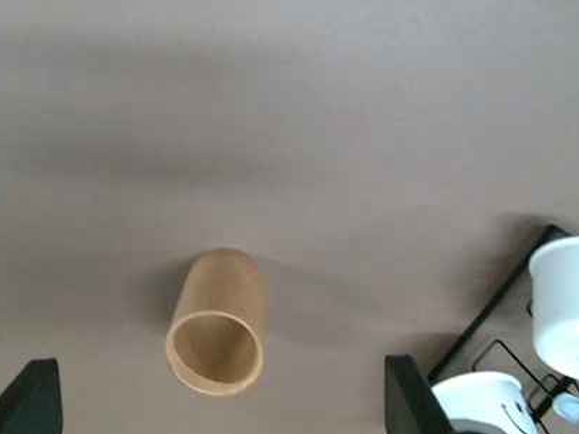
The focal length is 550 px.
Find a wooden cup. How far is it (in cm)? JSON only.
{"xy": [215, 343], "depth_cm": 51.0}
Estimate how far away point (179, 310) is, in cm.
47.0
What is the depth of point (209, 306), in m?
0.448
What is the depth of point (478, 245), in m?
0.556
